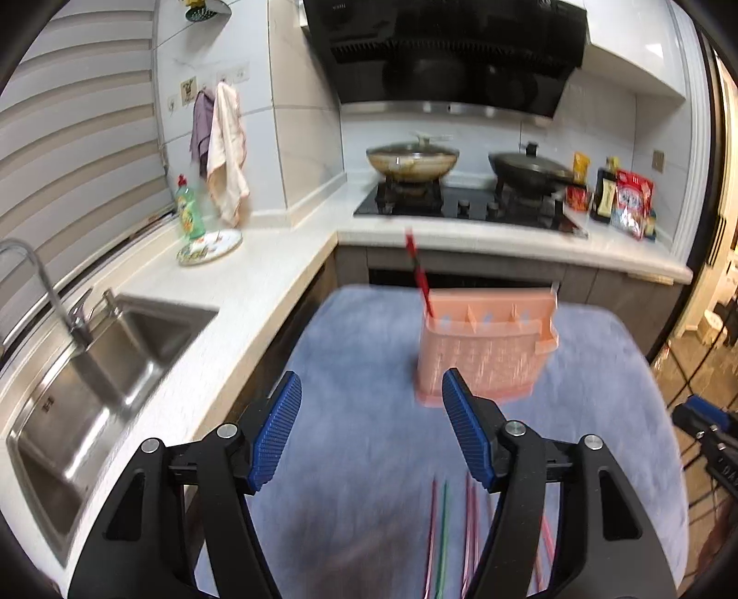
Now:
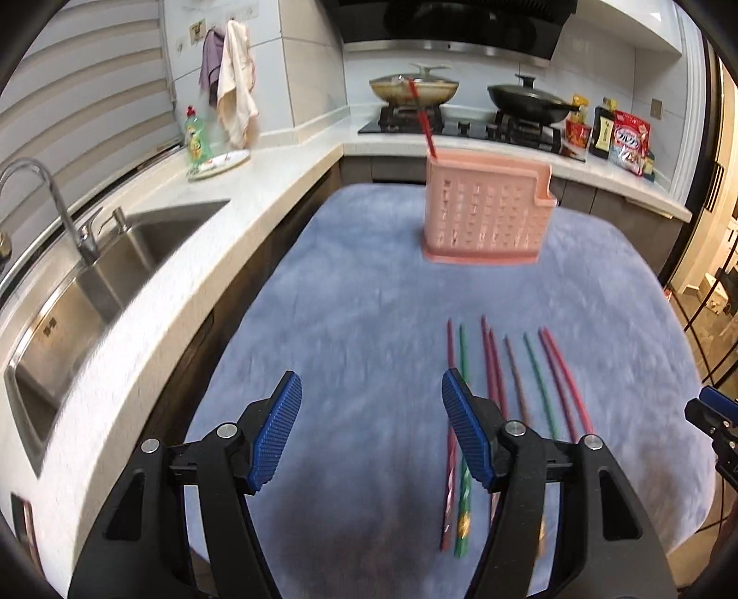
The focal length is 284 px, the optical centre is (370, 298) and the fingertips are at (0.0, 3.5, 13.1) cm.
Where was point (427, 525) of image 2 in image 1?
out of view
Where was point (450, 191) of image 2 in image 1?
[446, 347]
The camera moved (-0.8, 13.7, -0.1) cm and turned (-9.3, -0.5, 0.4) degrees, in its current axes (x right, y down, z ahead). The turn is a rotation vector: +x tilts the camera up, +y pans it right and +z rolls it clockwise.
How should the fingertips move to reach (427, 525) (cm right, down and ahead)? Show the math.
In image 1: out of view, so can't triangulate
Depth ≈ 16.8 cm
Right of the camera ≈ 4.5 cm
Down from the camera ≈ 18.0 cm
Offset = (right, down, depth) - fingertips = (4.5, 18.0, 16.8) - (0.0, 3.5, 13.1) = (4.5, 14.5, 3.7) cm
Between the fingers? no
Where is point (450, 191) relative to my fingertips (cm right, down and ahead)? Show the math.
In image 1: (446, 347)
Lens distortion: too large to triangulate
Depth ≈ 31.9 cm
Right of the camera ≈ 9.8 cm
Down from the camera ≈ -13.1 cm
Offset = (right, down, depth) - fingertips = (9.8, -13.1, 31.9) - (0.0, 3.5, 13.1) = (9.8, -16.6, 18.8) cm
Between the fingers? no
